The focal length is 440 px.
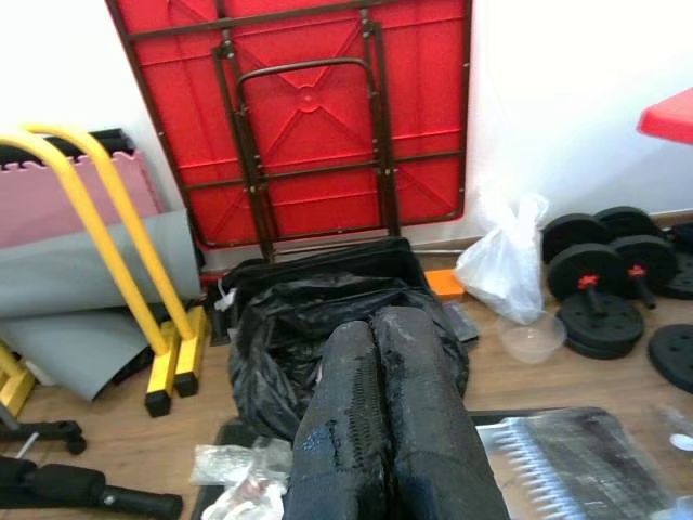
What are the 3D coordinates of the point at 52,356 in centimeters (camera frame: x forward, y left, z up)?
(117.2, 80.9, -26.7)

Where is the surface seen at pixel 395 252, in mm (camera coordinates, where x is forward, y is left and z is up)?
(1143, -109, 12)

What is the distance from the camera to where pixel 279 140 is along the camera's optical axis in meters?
1.255

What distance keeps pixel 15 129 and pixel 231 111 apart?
1.518 ft

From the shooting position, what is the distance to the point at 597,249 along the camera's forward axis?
3.968 ft

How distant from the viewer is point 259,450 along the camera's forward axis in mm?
1027

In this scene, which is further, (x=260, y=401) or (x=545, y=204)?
(x=545, y=204)

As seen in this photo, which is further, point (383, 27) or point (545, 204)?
point (545, 204)

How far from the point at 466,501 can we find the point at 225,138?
1274 mm

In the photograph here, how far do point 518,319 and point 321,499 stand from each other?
128.4 centimetres

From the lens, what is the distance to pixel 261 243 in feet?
4.483

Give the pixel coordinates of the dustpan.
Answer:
[573,456]

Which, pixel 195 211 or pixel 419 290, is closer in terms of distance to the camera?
pixel 419 290

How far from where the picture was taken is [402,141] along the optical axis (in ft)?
4.186

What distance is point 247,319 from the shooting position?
106.0 centimetres

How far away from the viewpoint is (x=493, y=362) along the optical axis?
3.923ft

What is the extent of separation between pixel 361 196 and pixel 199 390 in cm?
74.1

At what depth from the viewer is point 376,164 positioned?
1283 mm
